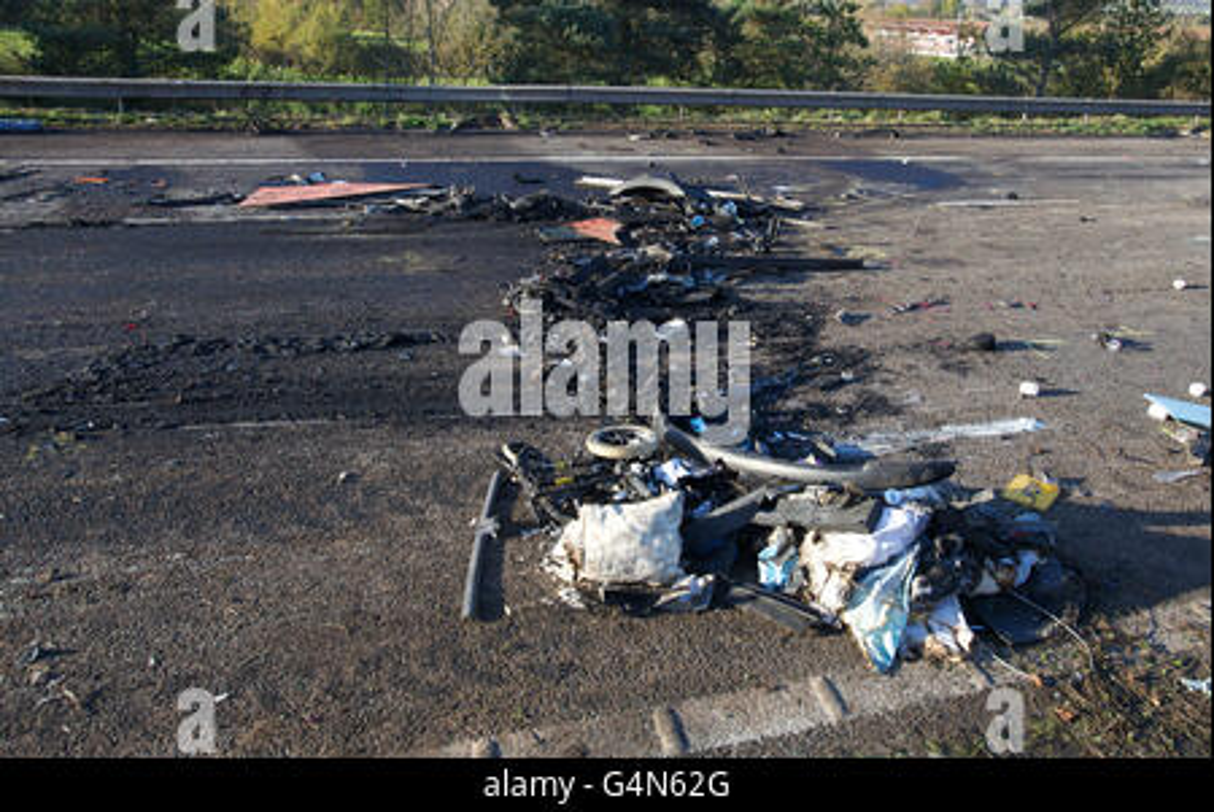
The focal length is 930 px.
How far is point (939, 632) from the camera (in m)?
4.06
